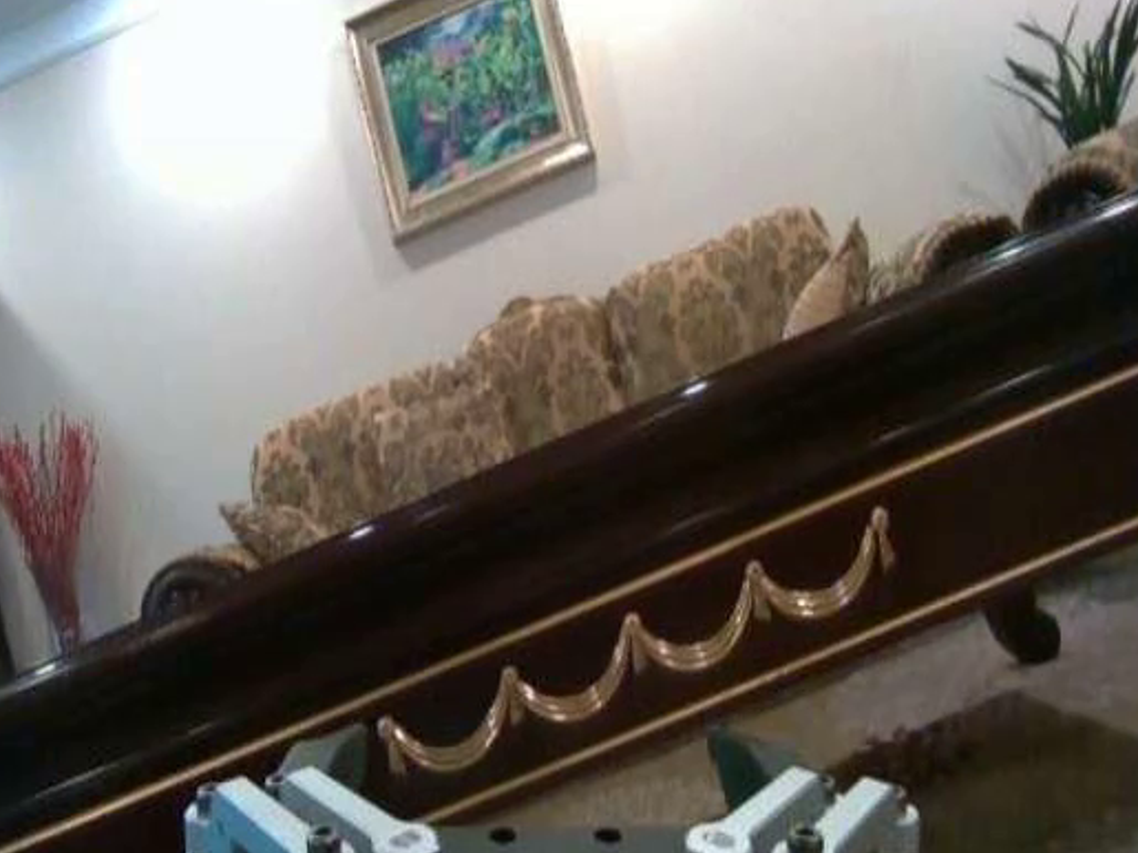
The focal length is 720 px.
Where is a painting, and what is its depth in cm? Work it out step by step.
Position in the image: (473, 107)
Edge pixels: (368, 121), (571, 69)
Span in pixels = sqrt((571 - 368)**2 + (121 - 69)**2) = 210 px
True span ~ 77.6 cm
Distance from the camera = focal length * true span / span in pixels = 720 * 77.6 / 210 = 266.1 cm
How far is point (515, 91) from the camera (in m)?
2.681
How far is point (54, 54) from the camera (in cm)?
276.4
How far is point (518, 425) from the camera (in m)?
2.365
